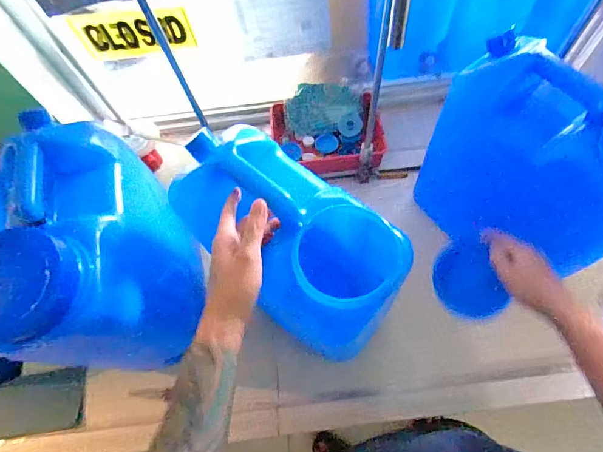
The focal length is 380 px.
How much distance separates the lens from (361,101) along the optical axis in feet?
2.97

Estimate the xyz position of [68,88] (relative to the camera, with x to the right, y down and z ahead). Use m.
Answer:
(-0.493, -0.294, 0.822)

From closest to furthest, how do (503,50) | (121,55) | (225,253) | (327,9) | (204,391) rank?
(204,391)
(225,253)
(503,50)
(327,9)
(121,55)

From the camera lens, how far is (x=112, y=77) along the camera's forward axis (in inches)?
33.74

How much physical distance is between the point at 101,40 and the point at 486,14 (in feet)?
2.70

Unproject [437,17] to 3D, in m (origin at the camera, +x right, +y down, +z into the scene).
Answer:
(0.330, -0.504, 0.889)

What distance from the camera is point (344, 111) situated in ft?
3.01

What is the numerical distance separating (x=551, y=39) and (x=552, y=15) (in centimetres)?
5.7

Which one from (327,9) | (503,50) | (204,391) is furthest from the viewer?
(327,9)

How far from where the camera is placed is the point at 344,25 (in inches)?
32.54

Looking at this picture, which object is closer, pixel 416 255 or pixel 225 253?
pixel 225 253

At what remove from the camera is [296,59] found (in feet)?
2.86

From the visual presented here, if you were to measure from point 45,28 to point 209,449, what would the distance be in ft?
2.62

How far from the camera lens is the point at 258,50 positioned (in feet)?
2.67

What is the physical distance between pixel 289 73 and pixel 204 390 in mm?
750

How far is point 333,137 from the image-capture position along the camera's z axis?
92.7 centimetres

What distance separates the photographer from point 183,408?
343 millimetres

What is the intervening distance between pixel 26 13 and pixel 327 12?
0.55 m

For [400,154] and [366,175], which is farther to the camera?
[400,154]

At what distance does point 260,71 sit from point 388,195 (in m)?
0.41

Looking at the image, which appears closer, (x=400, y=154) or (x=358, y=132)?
(x=358, y=132)

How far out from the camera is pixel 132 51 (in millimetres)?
809

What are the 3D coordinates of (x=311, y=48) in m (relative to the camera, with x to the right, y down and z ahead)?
(0.024, -0.387, 0.815)
